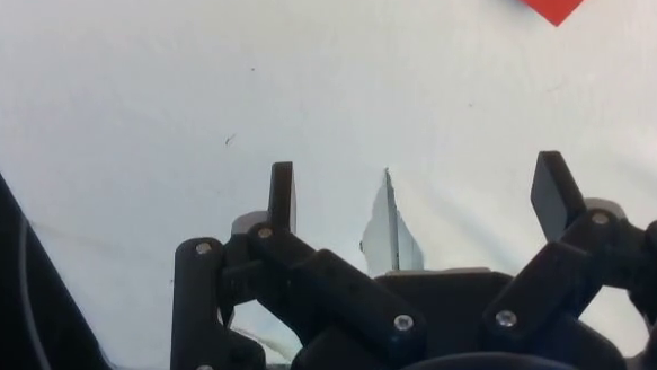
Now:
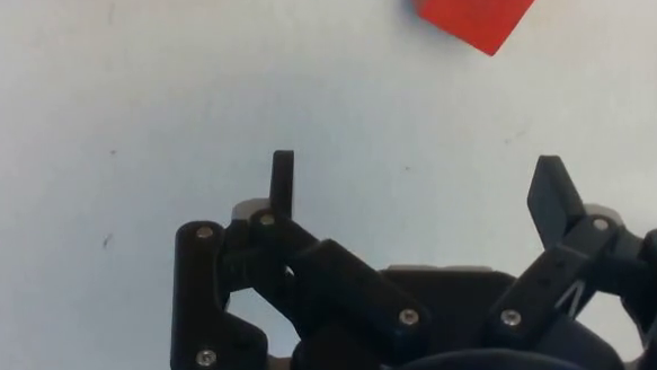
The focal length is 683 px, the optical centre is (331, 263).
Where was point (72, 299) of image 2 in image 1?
[189, 185]
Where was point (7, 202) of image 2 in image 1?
[161, 100]
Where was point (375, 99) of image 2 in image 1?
[459, 48]
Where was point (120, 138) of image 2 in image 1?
[261, 58]
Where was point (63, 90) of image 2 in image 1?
[228, 17]
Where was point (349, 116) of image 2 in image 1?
[437, 59]
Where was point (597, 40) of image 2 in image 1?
[626, 21]
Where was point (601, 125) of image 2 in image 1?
[618, 85]
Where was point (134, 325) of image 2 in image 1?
[232, 212]
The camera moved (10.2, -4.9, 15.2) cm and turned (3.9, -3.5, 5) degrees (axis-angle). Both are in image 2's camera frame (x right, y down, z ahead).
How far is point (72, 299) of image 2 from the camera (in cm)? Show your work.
Match in image 1: (189, 185)
Lens distortion: small
With the camera's turn undone = (189, 185) rotated by (-3.9, 3.5, -5) degrees = (228, 243)
Shift in x = 228 - 72 = 156 px
Pixels from centre = 228 - 331 = -103 px
Depth = (focal length × move right - pixels from centre × move ahead) / shift = (683 × 10.2 - (-103) × 15.2) / 156 = (6966.6 - (-1565.6)) / 156 = 8532.2 / 156 = 54.7 cm
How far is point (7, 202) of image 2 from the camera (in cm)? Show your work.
Match in image 1: (161, 100)
Lens distortion: small
With the camera's turn undone = (161, 100) rotated by (-3.9, 3.5, -5) degrees = (195, 163)
Shift in x = 195 - 7 = 188 px
Pixels from centre = 195 - 331 = -136 px
Depth = (focal length × move right - pixels from centre × move ahead) / shift = (683 × 10.2 - (-136) × 15.2) / 188 = (6966.6 - (-2067.2)) / 188 = 9033.8 / 188 = 48.1 cm
